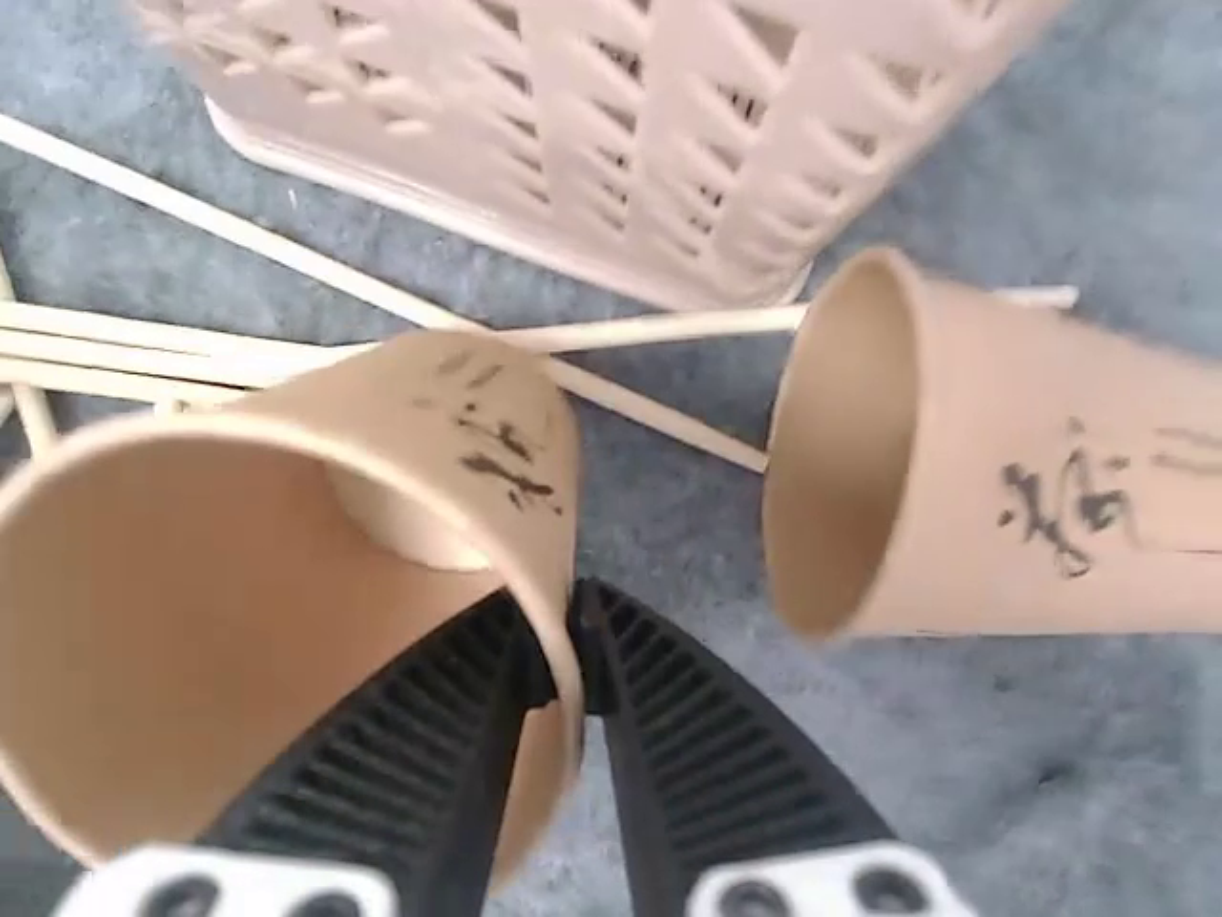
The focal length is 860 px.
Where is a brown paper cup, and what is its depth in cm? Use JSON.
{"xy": [990, 467], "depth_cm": 13.6}
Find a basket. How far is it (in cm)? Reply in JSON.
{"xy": [669, 151], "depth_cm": 13.0}
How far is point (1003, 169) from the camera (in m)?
0.210
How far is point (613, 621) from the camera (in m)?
0.120
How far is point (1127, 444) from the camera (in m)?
0.142
